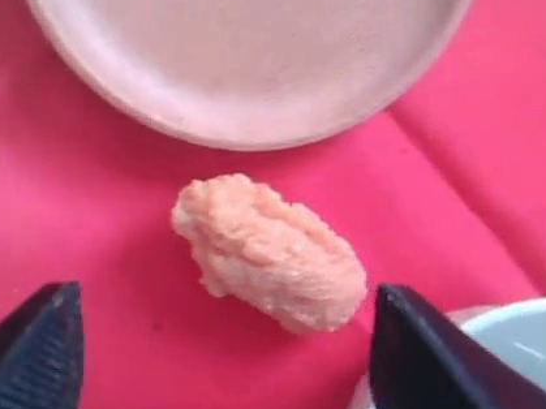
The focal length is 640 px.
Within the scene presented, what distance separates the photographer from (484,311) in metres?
0.19

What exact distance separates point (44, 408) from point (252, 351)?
0.437ft

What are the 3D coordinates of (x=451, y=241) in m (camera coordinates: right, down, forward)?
(0.063, 0.013, 0.237)

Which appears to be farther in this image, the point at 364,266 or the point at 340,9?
the point at 364,266

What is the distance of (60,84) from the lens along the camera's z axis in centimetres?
19.7

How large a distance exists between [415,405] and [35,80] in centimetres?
15.0

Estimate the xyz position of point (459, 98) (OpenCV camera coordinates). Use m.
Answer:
(0.065, -0.037, 0.228)

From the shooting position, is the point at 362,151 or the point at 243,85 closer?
the point at 243,85

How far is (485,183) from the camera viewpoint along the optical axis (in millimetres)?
236

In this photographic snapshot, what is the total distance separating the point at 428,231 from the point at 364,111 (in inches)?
2.24

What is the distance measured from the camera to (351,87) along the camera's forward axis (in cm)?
20.4

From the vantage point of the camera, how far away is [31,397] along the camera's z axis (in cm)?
9.2

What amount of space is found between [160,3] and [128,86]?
0.095ft

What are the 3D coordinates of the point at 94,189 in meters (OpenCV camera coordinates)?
(-0.058, -0.005, 0.205)

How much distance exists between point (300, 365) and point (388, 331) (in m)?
0.12

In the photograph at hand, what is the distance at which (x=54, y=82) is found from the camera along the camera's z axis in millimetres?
196

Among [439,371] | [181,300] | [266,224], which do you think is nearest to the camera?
[439,371]

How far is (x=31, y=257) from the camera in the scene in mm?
204

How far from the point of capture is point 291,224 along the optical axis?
198 mm

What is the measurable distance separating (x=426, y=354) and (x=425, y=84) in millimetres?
145

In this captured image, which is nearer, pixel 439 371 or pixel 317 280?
pixel 439 371

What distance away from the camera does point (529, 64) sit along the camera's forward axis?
0.23 metres

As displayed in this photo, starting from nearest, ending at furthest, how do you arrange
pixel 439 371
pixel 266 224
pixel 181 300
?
pixel 439 371 → pixel 266 224 → pixel 181 300
